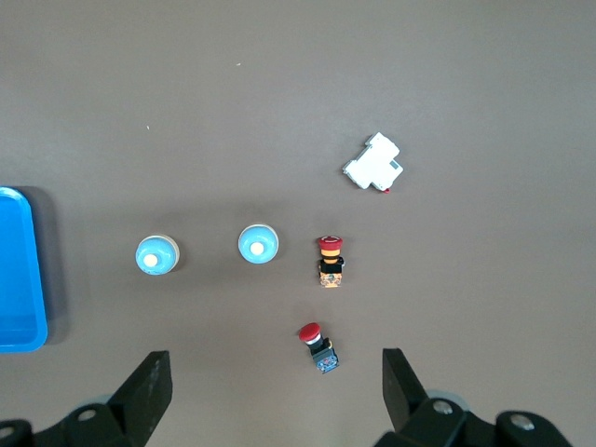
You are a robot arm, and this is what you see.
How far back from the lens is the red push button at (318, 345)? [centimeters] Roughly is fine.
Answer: 59 cm
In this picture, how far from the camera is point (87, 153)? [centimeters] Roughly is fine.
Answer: 55 cm
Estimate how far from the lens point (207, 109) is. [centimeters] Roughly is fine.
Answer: 54 cm
